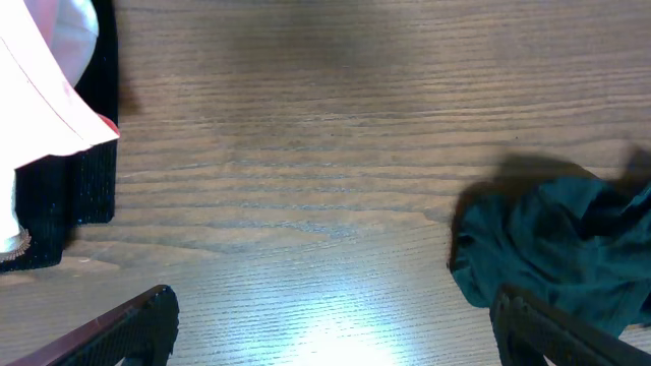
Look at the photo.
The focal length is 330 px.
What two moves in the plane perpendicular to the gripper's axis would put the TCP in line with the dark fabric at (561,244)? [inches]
right 7.3, down 3.4
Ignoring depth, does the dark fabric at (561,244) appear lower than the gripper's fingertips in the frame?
no
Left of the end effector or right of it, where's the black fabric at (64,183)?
left
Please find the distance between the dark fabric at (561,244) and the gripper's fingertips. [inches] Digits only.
9.8
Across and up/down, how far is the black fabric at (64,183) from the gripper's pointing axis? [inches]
left 7.0, down 1.0
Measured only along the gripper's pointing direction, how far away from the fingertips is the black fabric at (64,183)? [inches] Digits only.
5.0
